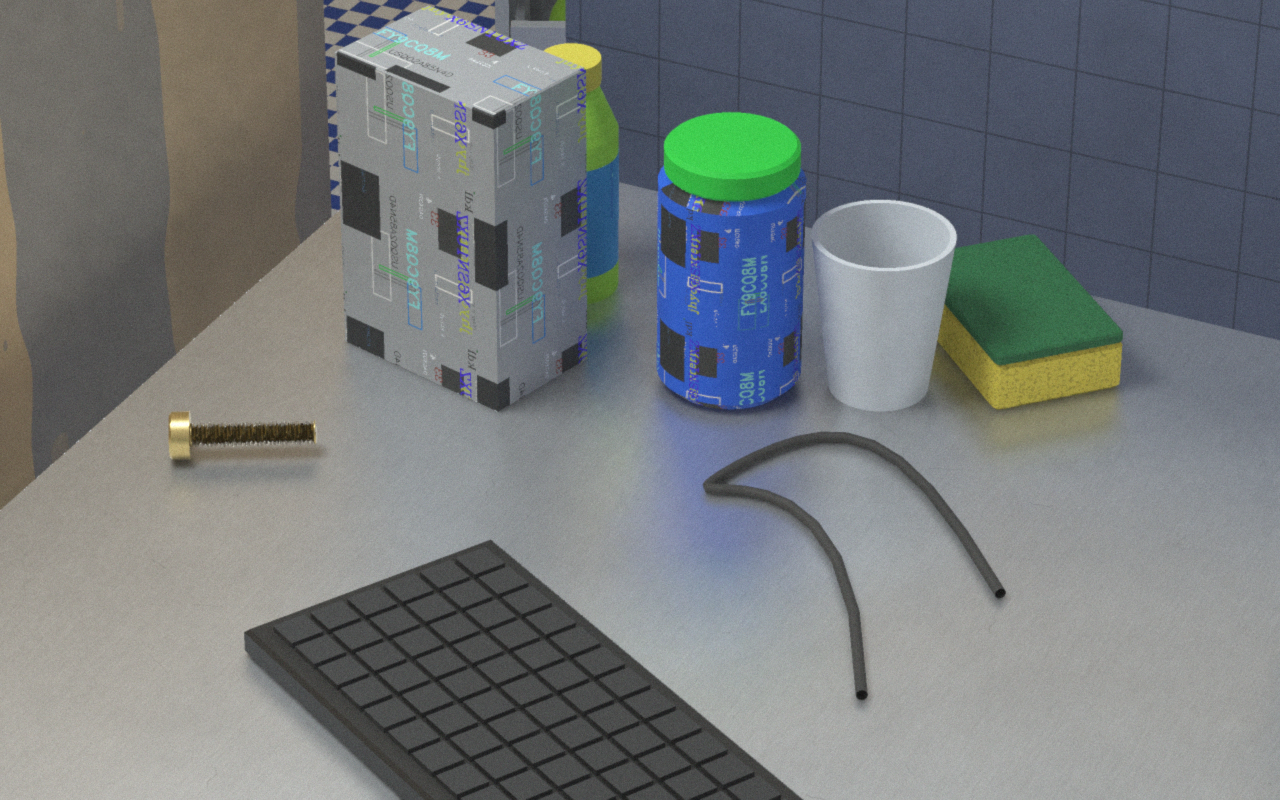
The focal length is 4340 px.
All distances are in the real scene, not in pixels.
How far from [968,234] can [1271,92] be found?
0.693 feet

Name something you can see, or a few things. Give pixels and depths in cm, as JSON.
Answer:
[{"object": "jar", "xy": [730, 260], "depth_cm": 204.0}, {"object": "sponge", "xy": [1026, 325], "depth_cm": 209.7}]

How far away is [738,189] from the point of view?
2024 millimetres

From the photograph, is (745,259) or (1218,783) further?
(745,259)

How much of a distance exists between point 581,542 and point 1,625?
0.27m

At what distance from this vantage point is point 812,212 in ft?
8.12

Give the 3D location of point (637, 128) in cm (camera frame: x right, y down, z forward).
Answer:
(-0.1, -15.6, 250.2)

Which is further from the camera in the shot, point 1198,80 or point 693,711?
point 1198,80

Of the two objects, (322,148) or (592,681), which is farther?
(322,148)

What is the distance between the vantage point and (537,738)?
72.15 inches

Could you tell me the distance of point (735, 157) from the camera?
2.04 meters

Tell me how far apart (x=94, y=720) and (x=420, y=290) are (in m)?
0.32

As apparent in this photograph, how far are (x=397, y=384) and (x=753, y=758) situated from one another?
363mm

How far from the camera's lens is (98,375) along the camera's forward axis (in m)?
2.20

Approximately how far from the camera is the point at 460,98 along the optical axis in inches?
79.41

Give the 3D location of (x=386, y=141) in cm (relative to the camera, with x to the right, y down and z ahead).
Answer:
(-12.0, -12.3, 206.0)

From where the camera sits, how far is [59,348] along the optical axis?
2.16 meters

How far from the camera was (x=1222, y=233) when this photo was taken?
236.0 centimetres
